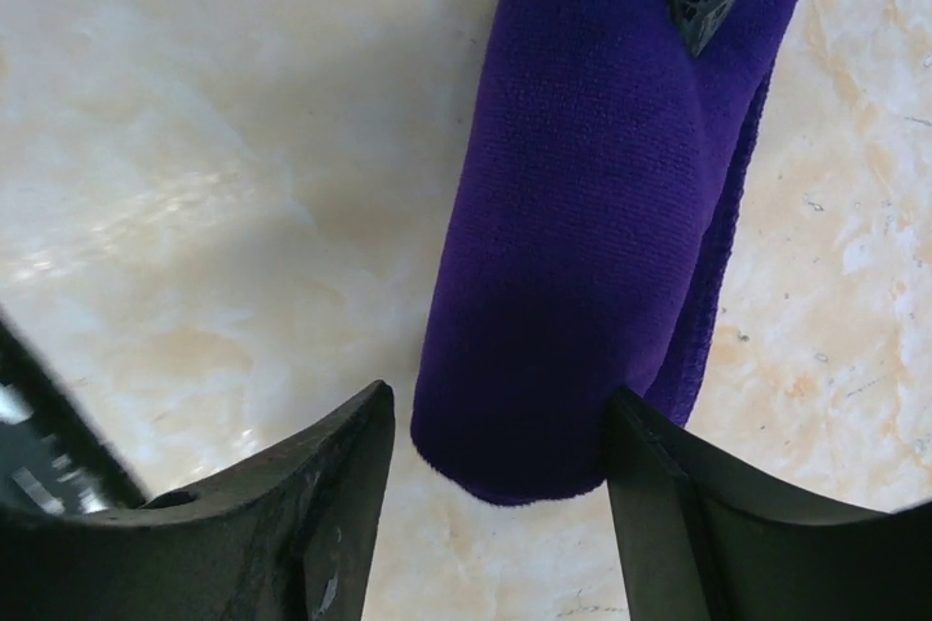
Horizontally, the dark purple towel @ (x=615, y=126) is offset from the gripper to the right.
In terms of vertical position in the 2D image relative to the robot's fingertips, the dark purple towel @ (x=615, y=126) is further up.
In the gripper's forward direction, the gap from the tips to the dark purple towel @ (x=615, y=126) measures 0.024 m.
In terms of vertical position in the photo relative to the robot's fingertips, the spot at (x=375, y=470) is further down.
